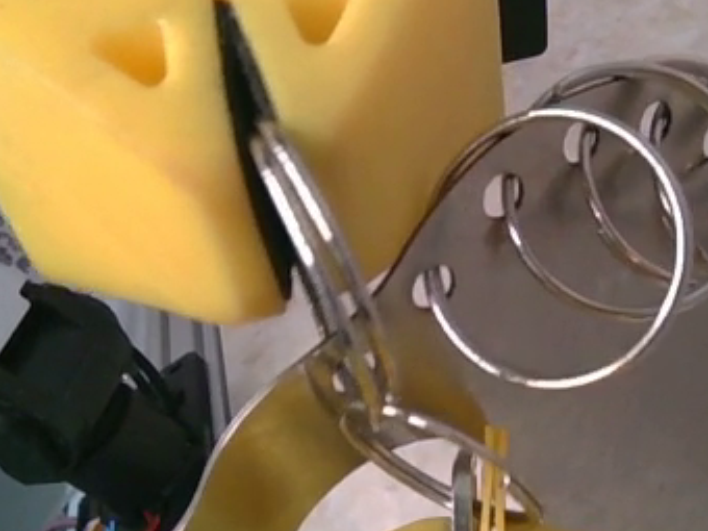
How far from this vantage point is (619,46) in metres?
0.575

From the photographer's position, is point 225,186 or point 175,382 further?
point 175,382

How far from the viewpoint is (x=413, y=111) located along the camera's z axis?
0.065m

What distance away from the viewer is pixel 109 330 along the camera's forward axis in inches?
18.67

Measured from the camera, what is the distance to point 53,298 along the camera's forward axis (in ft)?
1.487

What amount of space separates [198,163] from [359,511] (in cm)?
39.2

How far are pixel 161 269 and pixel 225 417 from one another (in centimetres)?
49.5

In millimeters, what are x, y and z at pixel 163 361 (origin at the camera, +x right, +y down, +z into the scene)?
(-139, 71, 637)

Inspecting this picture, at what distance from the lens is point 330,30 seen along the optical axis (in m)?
0.063

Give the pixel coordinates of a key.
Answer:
(494, 504)

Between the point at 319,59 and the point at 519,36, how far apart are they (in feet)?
0.292

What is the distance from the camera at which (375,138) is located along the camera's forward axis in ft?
0.199

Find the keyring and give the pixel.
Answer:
(644,438)

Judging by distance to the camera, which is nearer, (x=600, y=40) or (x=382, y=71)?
(x=382, y=71)

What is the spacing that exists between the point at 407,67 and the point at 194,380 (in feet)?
1.758

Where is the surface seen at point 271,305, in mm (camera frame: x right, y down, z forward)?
(-6, 3, 63)

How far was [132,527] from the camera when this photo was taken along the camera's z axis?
0.505 m

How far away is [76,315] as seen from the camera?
18.12 inches

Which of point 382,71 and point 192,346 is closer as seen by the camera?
point 382,71
